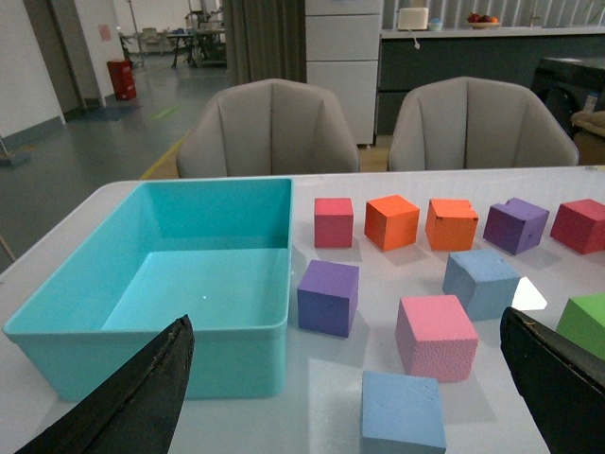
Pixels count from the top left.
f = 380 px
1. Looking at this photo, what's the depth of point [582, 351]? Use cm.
It's about 8.0 centimeters away.
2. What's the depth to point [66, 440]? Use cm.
Point [66, 440] sits about 6.1 centimeters away.
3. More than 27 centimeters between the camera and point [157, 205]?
yes
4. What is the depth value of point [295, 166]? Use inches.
39.8 inches or so.
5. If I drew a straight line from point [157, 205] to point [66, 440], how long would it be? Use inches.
roughly 22.4 inches
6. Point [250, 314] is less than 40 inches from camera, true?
yes
